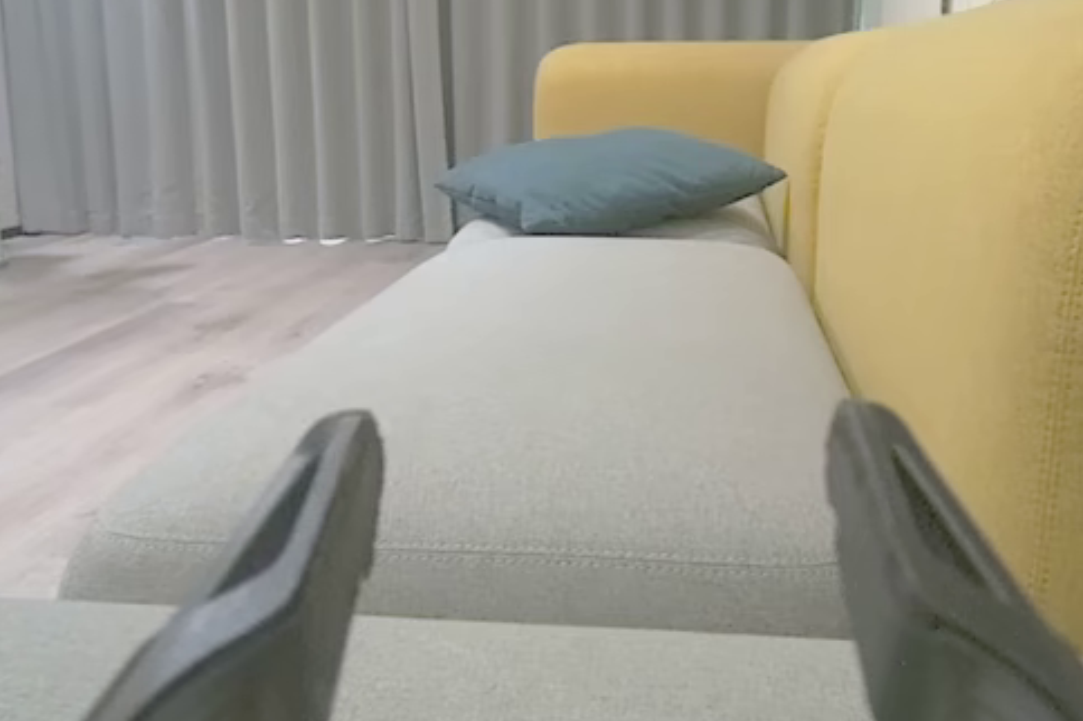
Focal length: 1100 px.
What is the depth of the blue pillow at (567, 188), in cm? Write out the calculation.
True size: about 52.7 cm
Edges: (457, 203), (763, 162)
Size in the image = sqrt((763 - 457)^2 + (203 - 162)^2) = 309 px
Depth = focal length * true size / size in the image = 1100 * 52.7 / 309 = 187.6 cm
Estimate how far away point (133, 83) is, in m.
3.941
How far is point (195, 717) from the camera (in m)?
0.076
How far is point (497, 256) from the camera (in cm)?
152.2
